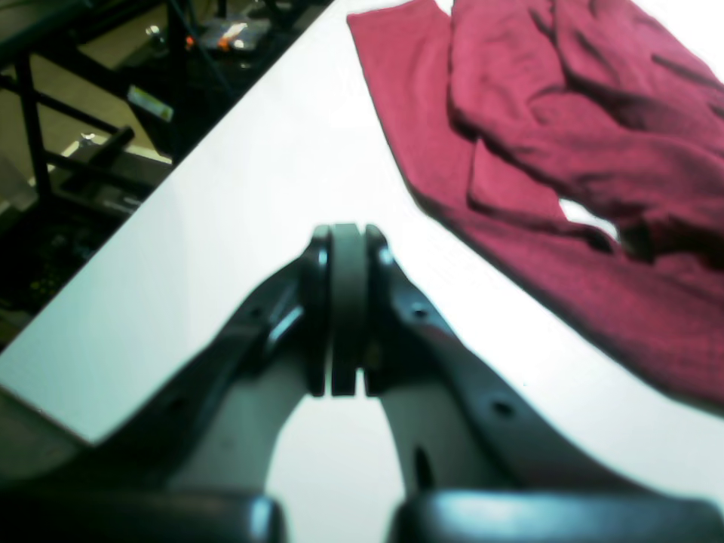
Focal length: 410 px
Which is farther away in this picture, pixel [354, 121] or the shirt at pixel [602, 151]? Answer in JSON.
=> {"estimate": "pixel [354, 121]"}
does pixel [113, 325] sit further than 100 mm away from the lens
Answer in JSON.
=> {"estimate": true}
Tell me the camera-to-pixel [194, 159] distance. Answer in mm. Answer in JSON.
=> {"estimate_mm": 380}
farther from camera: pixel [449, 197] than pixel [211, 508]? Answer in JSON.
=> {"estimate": true}
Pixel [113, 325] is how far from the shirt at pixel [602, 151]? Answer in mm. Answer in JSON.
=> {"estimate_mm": 382}
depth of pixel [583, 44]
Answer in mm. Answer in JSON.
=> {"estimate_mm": 402}
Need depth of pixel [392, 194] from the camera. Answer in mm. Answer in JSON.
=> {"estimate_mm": 323}
